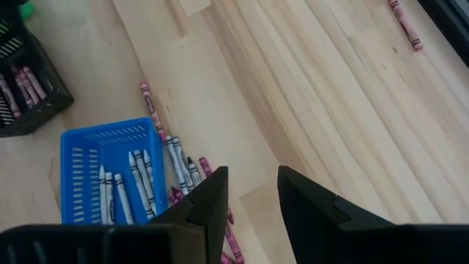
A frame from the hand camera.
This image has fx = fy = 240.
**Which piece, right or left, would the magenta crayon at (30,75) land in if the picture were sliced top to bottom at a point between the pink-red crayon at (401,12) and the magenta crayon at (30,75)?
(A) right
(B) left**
B

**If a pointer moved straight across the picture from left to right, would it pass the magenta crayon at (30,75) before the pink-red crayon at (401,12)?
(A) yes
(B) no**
A

